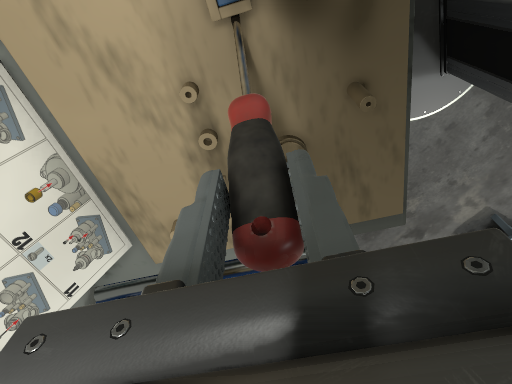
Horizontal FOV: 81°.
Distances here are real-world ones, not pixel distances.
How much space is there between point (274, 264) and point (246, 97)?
0.099 m

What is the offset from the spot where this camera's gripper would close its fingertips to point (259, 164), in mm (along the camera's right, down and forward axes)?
(1, -6, -8)

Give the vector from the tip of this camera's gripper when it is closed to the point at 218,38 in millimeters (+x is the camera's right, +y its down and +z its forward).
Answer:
(-33, -125, 106)

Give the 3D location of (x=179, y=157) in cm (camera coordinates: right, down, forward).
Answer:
(-8.3, -3.7, 32.5)

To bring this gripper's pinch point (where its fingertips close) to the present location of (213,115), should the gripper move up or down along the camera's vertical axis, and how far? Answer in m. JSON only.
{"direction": "up", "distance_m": 0.069}

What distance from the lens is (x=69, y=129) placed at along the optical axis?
0.303 metres

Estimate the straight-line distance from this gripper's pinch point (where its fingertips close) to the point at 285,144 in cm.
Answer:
16.0

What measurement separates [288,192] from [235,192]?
0.98 inches

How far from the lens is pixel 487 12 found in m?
0.664

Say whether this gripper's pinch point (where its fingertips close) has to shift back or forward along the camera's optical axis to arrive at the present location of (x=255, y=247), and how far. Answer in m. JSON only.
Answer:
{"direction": "back", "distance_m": 0.028}

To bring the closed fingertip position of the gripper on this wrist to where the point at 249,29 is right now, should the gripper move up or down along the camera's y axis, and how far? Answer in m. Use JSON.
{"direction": "up", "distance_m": 0.131}

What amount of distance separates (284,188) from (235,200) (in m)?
0.023

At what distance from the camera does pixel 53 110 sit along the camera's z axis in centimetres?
29.1

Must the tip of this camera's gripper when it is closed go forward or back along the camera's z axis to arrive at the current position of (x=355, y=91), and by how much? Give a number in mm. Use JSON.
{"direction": "forward", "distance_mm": 114}

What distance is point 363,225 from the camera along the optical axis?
1.331 ft

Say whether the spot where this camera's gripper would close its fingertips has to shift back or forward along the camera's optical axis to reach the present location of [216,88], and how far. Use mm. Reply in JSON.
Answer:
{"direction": "forward", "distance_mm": 130}

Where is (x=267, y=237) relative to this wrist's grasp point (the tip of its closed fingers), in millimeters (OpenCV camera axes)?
(4, 26, -28)

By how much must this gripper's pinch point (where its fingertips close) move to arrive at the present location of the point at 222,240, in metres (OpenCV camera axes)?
(-0.015, 0.027, -0.029)

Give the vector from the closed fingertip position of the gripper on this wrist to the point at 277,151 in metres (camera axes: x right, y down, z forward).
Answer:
(0.010, -0.013, -0.001)

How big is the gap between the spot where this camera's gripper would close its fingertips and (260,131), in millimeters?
25
